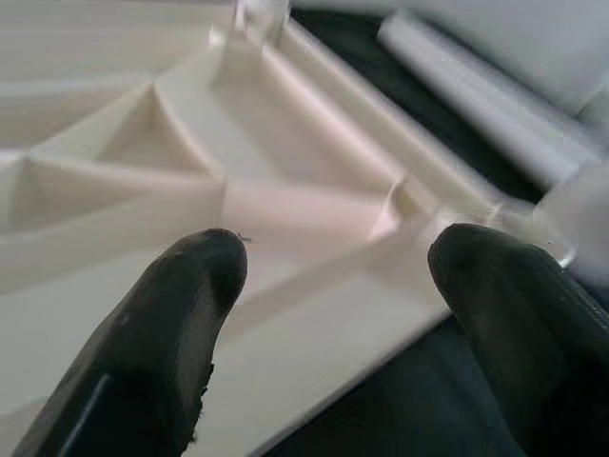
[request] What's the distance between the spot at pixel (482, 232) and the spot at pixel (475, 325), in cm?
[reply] 2.1 cm
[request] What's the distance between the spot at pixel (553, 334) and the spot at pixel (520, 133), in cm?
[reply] 35.2 cm
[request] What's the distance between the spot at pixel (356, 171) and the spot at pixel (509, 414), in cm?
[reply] 22.0 cm
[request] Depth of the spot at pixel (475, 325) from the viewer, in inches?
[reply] 3.2 in
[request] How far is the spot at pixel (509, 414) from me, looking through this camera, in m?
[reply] 0.068 m
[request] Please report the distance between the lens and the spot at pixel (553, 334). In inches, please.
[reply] 2.4 in
